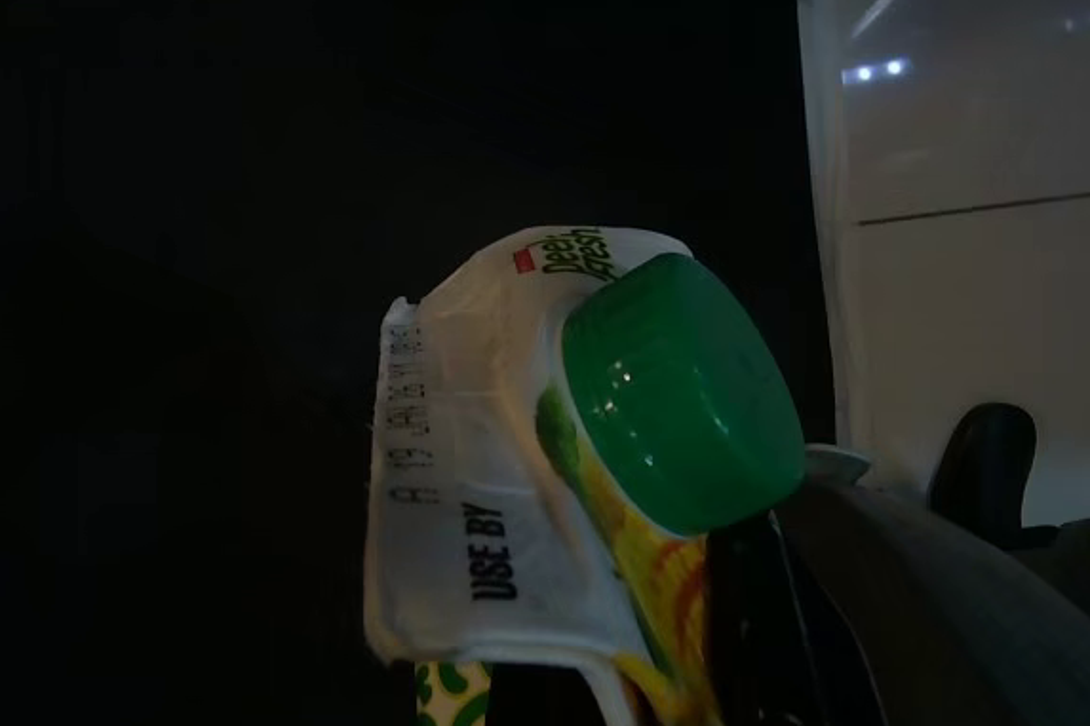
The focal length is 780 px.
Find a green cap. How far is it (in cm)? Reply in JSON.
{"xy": [676, 384], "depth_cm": 6.7}
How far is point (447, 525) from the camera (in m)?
0.07
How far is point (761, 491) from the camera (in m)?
0.07
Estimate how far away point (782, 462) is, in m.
0.07
